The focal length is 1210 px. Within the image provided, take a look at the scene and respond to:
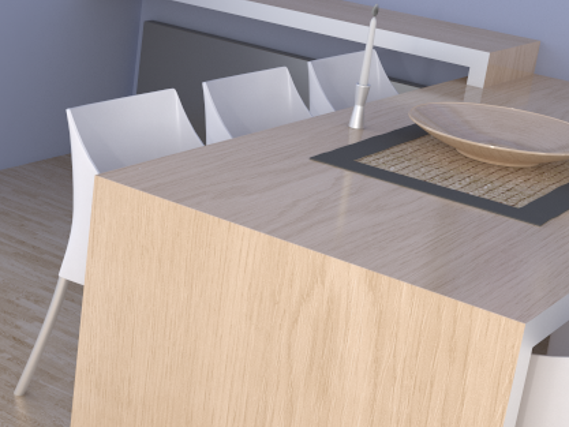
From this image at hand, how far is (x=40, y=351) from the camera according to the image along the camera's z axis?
3.09 metres

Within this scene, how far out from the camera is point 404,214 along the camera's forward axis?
107 inches

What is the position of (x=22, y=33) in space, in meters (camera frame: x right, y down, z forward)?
(-1.06, -0.73, 4.81)

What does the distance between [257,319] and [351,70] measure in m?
1.82

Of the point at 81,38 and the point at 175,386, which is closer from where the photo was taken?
the point at 175,386

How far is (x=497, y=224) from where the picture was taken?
9.01 ft

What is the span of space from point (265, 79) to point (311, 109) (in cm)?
25

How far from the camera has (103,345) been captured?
109 inches

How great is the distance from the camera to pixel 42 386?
3.21 meters

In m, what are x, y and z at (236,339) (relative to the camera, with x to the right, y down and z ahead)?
(-0.10, 0.26, 2.56)

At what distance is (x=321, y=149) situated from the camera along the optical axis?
3150 mm

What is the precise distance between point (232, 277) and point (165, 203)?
22 cm

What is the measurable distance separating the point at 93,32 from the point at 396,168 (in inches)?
98.1

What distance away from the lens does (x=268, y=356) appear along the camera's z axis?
2.52 metres

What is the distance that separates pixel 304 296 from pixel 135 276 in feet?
1.42

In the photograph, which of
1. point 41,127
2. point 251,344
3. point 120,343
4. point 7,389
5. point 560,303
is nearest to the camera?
point 560,303

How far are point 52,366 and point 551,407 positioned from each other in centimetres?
149

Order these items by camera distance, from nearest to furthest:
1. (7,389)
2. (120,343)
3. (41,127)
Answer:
(120,343)
(7,389)
(41,127)

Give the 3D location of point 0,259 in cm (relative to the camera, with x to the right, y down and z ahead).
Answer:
(-95, 16, 401)

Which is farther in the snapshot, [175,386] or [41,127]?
[41,127]

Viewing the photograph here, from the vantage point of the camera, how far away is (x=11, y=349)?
133 inches

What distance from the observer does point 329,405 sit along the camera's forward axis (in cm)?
247
